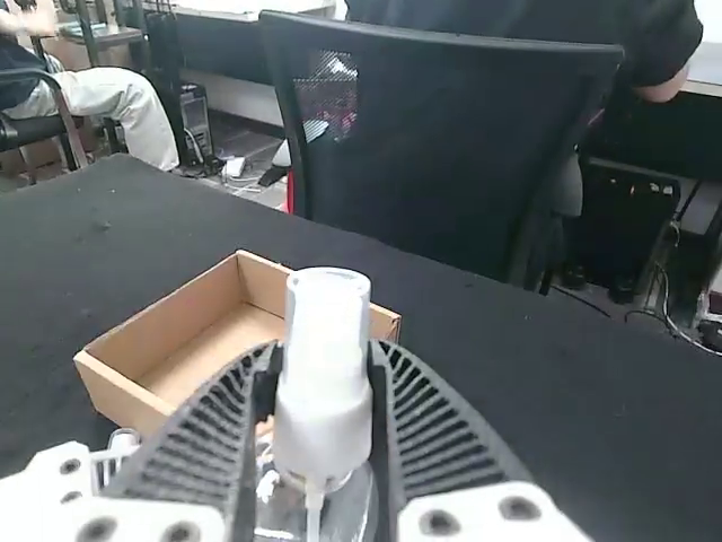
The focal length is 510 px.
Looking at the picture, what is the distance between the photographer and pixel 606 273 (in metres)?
1.51

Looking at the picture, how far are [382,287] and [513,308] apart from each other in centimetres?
11.3

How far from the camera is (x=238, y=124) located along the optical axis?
8.576ft

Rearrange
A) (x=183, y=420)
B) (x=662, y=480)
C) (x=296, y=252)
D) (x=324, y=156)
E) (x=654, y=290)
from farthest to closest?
(x=654, y=290), (x=324, y=156), (x=296, y=252), (x=662, y=480), (x=183, y=420)

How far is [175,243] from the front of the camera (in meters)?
0.52

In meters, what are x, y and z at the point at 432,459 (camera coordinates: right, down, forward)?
(0.011, 0.033, 0.090)

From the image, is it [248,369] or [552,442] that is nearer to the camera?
[248,369]

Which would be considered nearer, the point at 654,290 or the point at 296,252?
the point at 296,252

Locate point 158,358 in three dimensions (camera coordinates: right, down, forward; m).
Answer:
(-0.153, 0.063, 0.370)

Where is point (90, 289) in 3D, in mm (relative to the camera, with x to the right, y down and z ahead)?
(-249, 16, 456)

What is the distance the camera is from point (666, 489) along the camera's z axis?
0.996 ft

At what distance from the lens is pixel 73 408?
35.5cm

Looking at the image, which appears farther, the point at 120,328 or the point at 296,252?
the point at 296,252

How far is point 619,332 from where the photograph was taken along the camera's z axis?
16.15 inches

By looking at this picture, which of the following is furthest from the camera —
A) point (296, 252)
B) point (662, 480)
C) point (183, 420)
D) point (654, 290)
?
point (654, 290)

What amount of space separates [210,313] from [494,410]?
22.7 centimetres

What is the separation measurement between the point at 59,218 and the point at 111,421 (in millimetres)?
301

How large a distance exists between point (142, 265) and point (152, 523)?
45.5 centimetres

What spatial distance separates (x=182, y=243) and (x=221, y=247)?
0.04 metres

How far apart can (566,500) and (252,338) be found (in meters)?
0.24

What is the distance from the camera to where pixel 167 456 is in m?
0.09

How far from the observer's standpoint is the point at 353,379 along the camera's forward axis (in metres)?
0.12

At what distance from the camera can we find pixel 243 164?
2.23 metres
